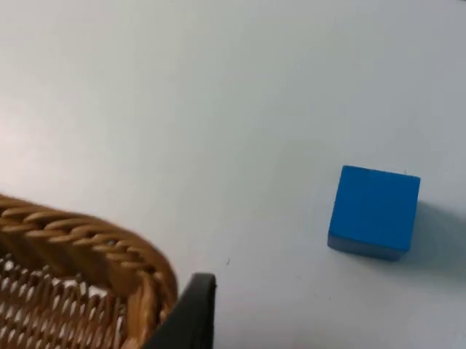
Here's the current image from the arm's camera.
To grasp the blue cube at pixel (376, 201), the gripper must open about 50 millimetres.
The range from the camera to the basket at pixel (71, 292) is 301 millimetres.
